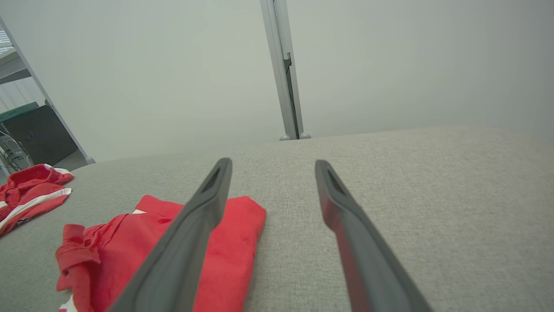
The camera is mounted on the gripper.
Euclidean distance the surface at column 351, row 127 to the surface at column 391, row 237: 53.2 centimetres
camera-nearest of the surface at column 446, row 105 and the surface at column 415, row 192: the surface at column 415, row 192
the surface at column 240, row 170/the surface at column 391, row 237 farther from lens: the surface at column 240, row 170
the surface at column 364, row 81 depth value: 60.8 centimetres
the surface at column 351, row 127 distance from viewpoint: 68.7 centimetres
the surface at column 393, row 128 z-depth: 66.1 centimetres
